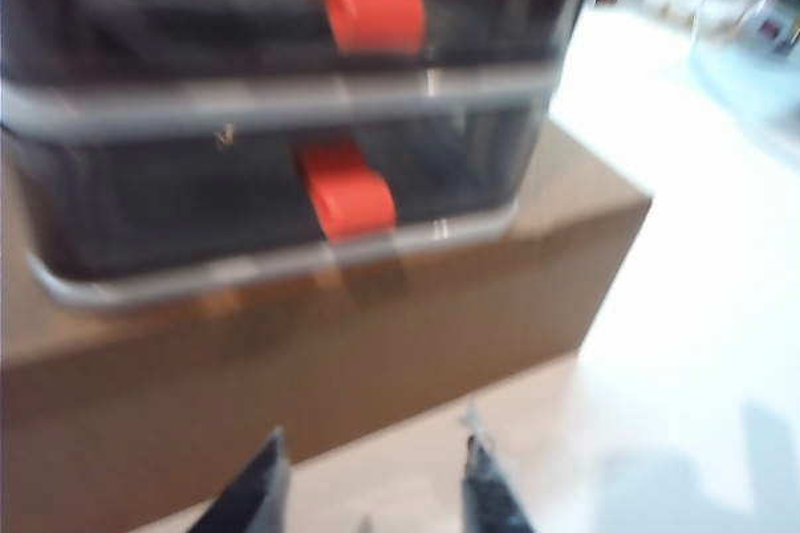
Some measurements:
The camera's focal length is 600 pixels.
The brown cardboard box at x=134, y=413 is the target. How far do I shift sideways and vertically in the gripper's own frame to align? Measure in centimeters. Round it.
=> Go 7 centimeters left and 4 centimeters down.
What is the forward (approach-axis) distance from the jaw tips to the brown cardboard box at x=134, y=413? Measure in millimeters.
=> 50 millimeters.
